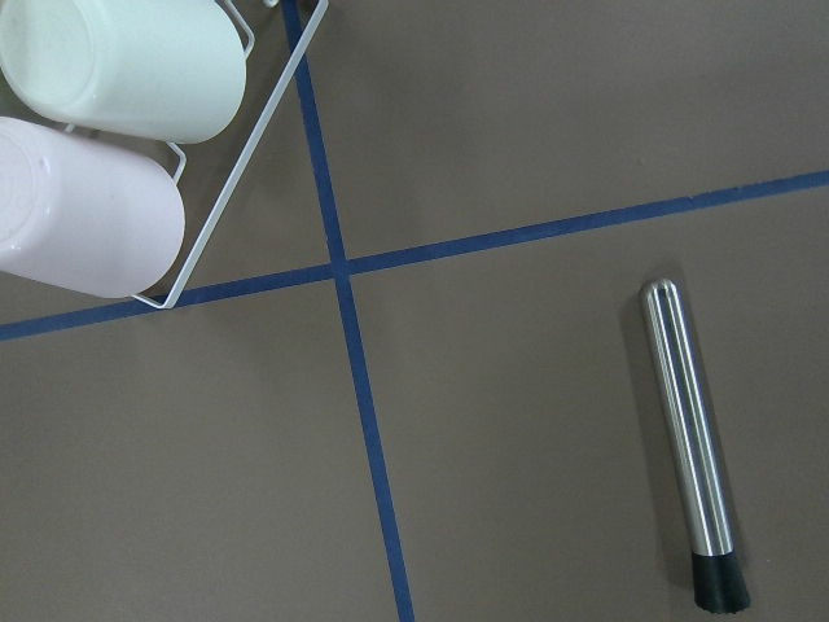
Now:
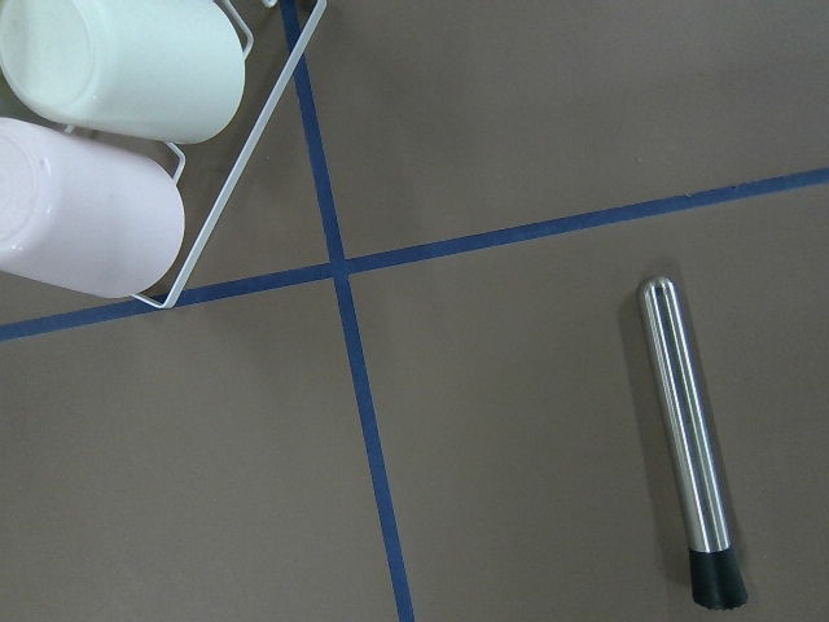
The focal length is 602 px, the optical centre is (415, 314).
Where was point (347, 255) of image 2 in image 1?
[348, 256]
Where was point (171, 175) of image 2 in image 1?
[172, 175]
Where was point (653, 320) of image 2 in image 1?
[655, 322]
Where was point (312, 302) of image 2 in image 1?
[313, 303]
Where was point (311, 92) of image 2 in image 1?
[312, 92]
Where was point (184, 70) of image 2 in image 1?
[185, 69]
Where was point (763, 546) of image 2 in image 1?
[765, 549]
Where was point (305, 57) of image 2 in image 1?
[306, 57]
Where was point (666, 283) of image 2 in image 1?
[669, 285]
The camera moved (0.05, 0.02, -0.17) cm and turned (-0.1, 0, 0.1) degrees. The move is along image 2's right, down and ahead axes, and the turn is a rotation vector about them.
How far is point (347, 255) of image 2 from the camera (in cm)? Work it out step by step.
In image 1: (348, 256)
Lens distortion: small
Corrected for the turn = (348, 256) rotated by (0.1, 0, -0.1) degrees = (348, 255)
Parallax in x = 348 - 347 = 1 px, too small to triangulate
Depth ≈ 38.9 cm
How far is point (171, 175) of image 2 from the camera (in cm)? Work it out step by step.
In image 1: (172, 175)
Lens distortion: small
Corrected for the turn = (172, 175) rotated by (0.1, 0, -0.1) degrees = (172, 174)
Parallax in x = 172 - 171 = 1 px, too small to triangulate
Depth ≈ 38.4 cm
